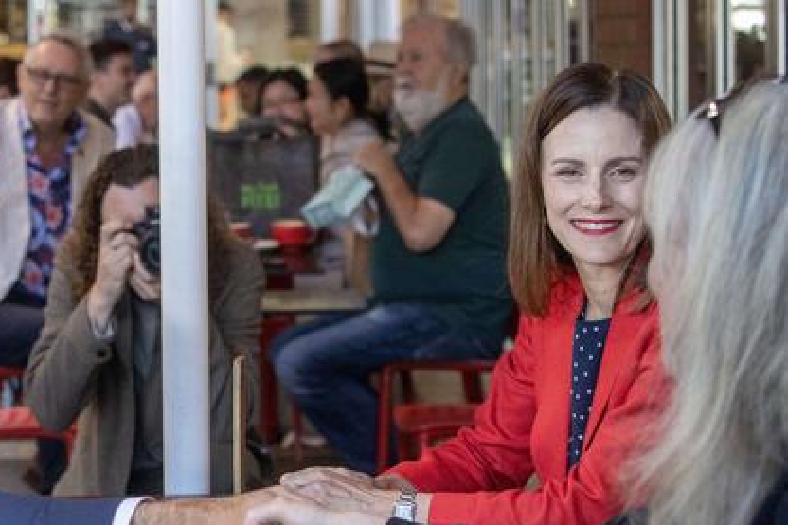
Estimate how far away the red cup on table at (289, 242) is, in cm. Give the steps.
Endpoints: (282, 218), (309, 270)
Actual size ≈ 22.8 cm
Size in the image = sqrt((309 - 282)^2 + (270 - 218)^2) = 59 px
Focal length ≈ 1900 px
Distance = focal length * actual size / size in the image = 1900 * 22.8 / 59 = 734.2 cm
